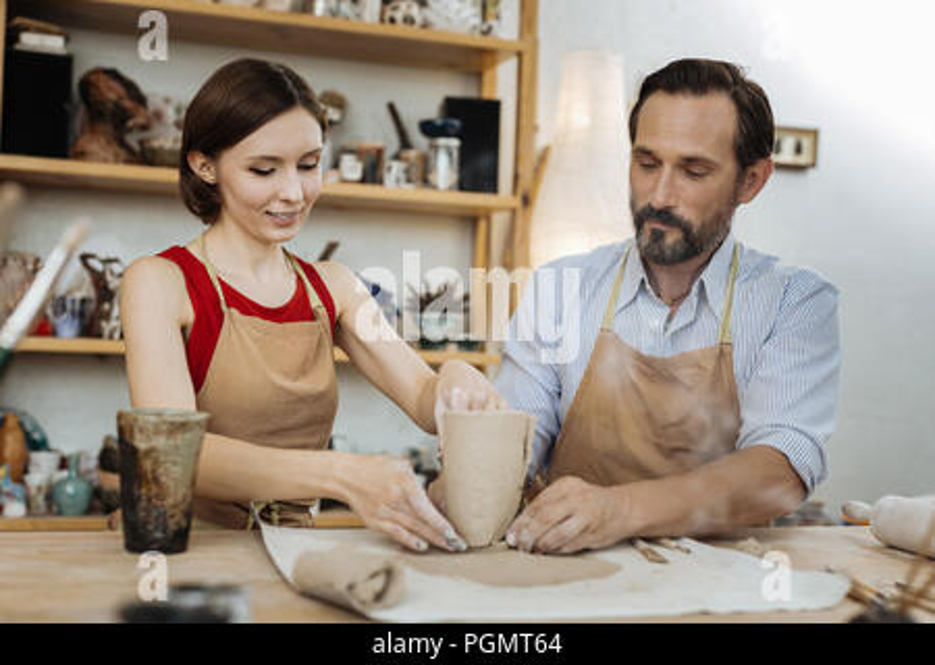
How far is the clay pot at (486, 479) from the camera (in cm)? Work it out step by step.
Edge pixels: (488, 410), (488, 546)
True size across the view ≈ 13.0 cm
Apparent size = 546 − 410 = 136 px
Focal length ≈ 970 px
Depth = focal length × true size ÷ apparent size = 970 × 13.0 ÷ 136 = 92.7 cm
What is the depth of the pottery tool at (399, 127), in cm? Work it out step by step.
Edge pixels: (391, 100), (406, 150)
True size across the view ≈ 14.5 cm
Apparent size = √((406 − 391)² + (150 − 100)²) = 52 px
Depth = focal length × true size ÷ apparent size = 970 × 14.5 ÷ 52 = 270.5 cm
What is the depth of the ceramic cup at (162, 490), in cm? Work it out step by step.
Edge pixels: (163, 410), (158, 552)
True size across the view ≈ 12.3 cm
Apparent size = √((163 − 158)² + (552 − 410)²) = 142 px
Depth = focal length × true size ÷ apparent size = 970 × 12.3 ÷ 142 = 84.0 cm
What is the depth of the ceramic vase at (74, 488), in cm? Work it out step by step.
Edge pixels: (72, 453), (72, 516)
True size across the view ≈ 14.9 cm
Apparent size = 516 − 453 = 63 px
Depth = focal length × true size ÷ apparent size = 970 × 14.9 ÷ 63 = 229.4 cm
